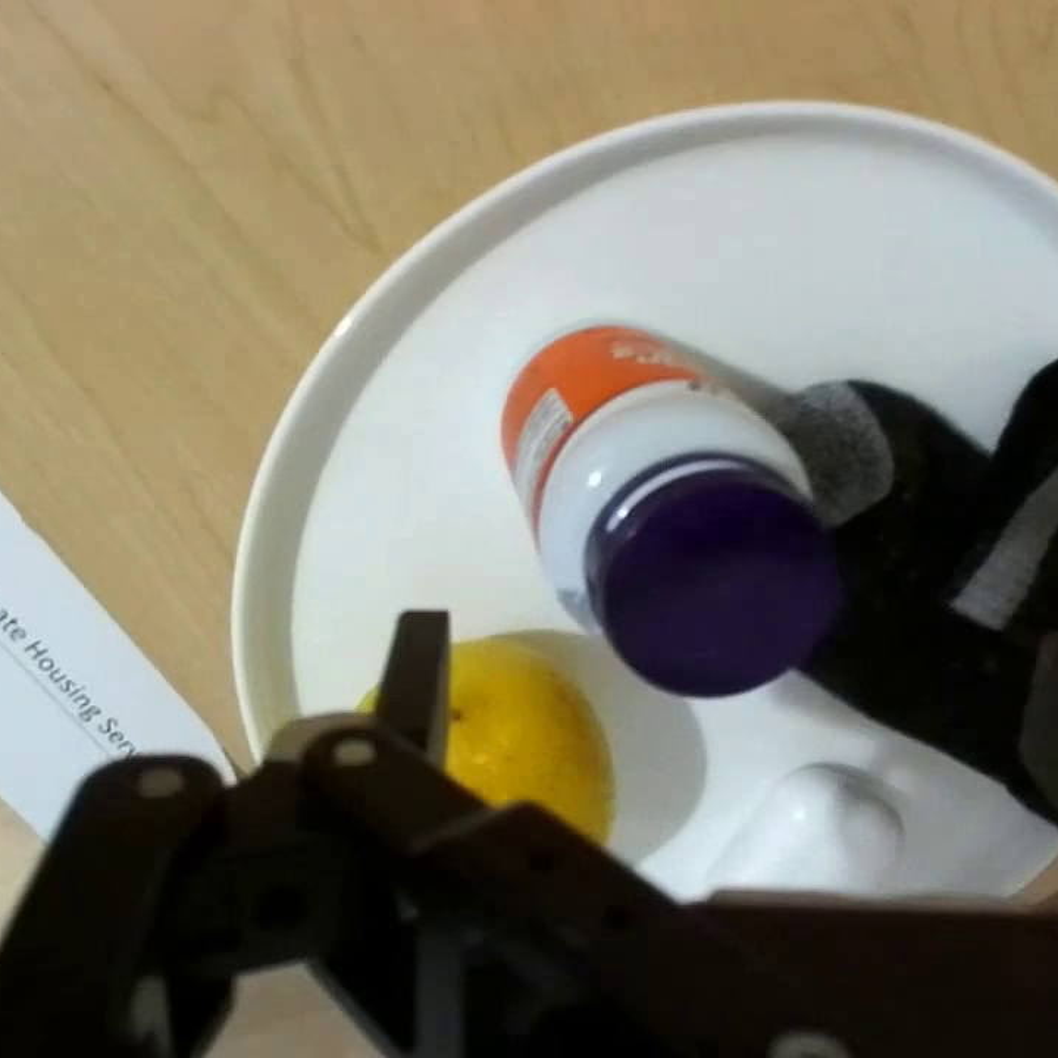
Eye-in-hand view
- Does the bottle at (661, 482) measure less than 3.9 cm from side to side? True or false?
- false
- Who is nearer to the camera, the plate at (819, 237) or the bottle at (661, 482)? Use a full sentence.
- Looking at the plate at (819, 237) and the bottle at (661, 482), what sits nearer the lens is the bottle.
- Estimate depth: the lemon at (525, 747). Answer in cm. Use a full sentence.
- The z-distance from the camera to the lemon at (525, 747) is 24.1 cm.
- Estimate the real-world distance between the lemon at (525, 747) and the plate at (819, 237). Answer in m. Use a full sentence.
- The actual distance between the lemon at (525, 747) and the plate at (819, 237) is close to 0.140 m.
